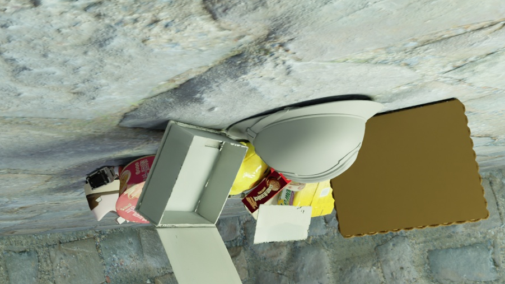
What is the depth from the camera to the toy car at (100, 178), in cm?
117.3
